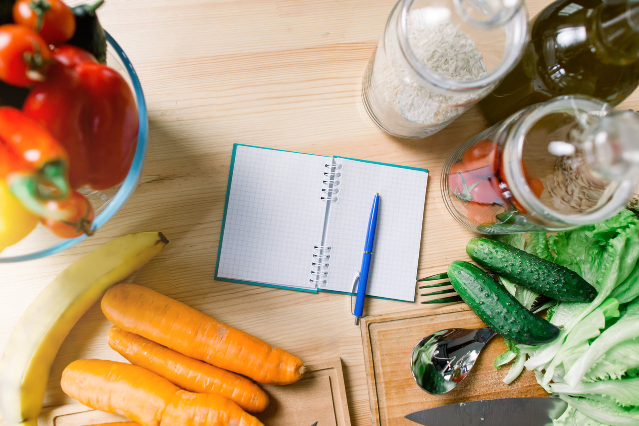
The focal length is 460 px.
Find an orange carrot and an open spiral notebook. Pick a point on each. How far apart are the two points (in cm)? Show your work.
Orange carrot: at (198, 334), depth ~ 46.5 cm
Open spiral notebook: at (319, 222), depth ~ 49.3 cm
Difference in the image plane ~ 16.7 cm
Depth difference = 49.3 - 46.5 = 2.8 cm
Total distance = sqrt(difference in the image plane**2 + depth difference**2) = sqrt(16.7**2 + 2.8**2) = 16.9 cm
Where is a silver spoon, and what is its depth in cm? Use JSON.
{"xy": [452, 354], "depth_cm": 47.5}
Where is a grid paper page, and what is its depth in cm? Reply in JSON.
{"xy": [272, 216], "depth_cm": 48.9}
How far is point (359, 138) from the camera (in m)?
0.505
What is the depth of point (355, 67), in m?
0.510
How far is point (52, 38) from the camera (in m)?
0.318
